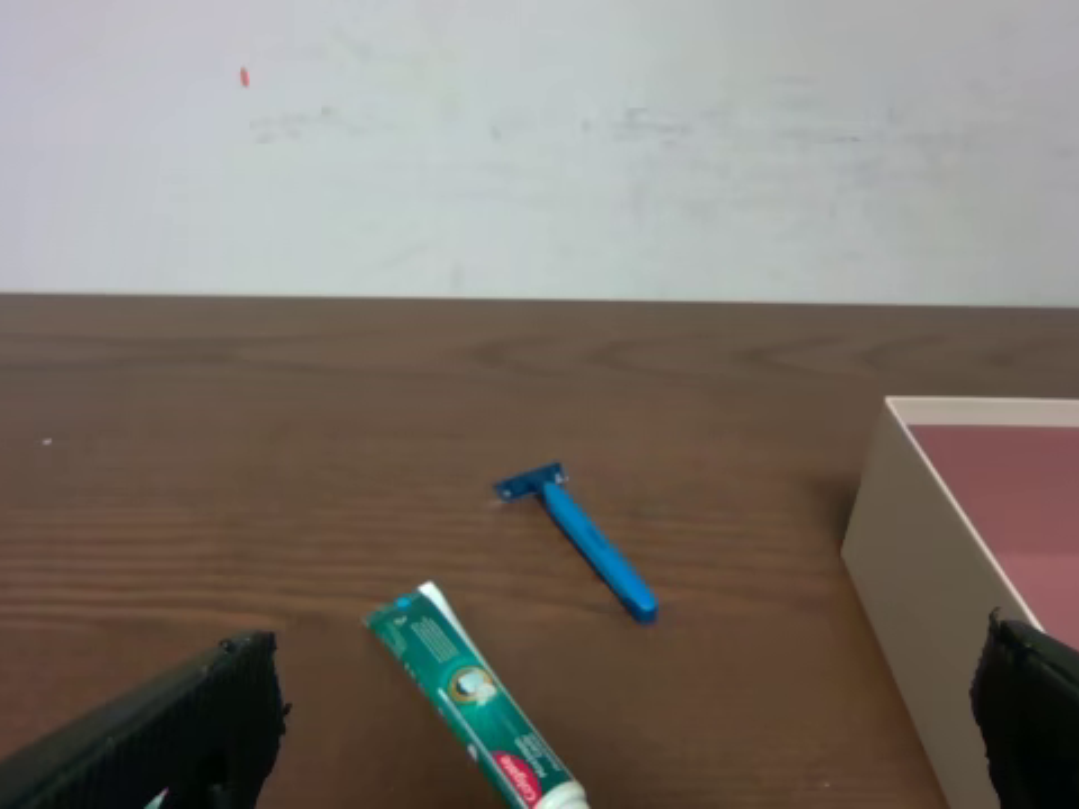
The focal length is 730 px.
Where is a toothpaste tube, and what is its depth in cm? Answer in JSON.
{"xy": [416, 628], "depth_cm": 29.8}
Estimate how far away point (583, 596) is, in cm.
33.5
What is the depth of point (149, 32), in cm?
49.3
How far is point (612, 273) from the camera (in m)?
0.611
